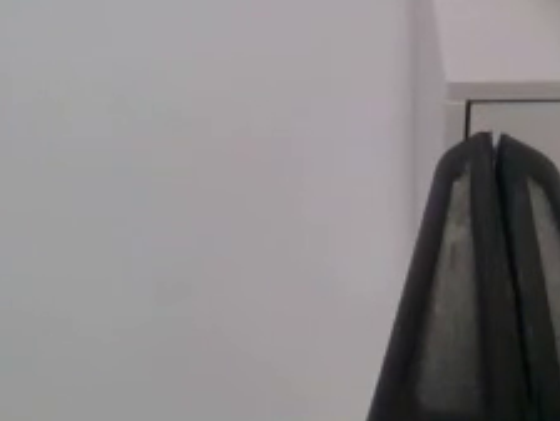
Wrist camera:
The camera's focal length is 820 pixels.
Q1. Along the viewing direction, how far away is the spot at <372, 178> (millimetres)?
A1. Roughly 606 mm

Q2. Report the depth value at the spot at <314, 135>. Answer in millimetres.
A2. Roughly 590 mm

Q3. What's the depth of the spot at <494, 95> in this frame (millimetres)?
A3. Roughly 291 mm

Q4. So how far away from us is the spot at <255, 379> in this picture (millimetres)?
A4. Roughly 755 mm

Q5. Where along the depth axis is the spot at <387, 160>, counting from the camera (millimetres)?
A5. Roughly 595 mm

